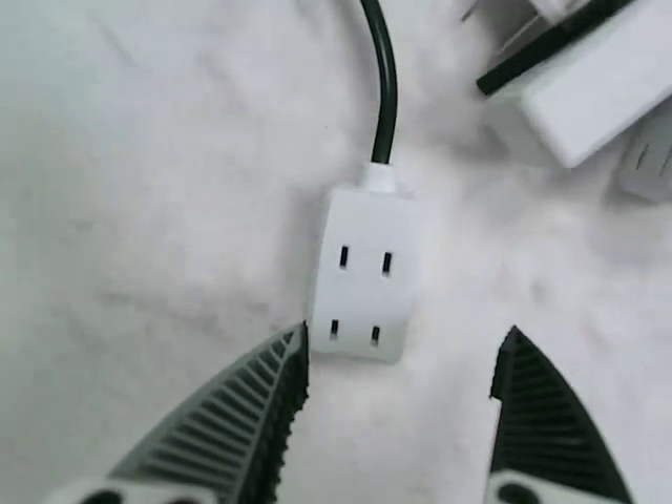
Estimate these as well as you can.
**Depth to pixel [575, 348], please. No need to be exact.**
The distance between the camera and pixel [575, 348] comes out to 151 mm.

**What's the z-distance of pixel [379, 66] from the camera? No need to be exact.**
Pixel [379, 66] is at a depth of 132 mm.

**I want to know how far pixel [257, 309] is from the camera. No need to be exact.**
By my estimate, pixel [257, 309] is 163 mm from the camera.

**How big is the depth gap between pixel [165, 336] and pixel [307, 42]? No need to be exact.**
Behind pixel [307, 42], at a greater camera distance, sits pixel [165, 336], by 33 mm.

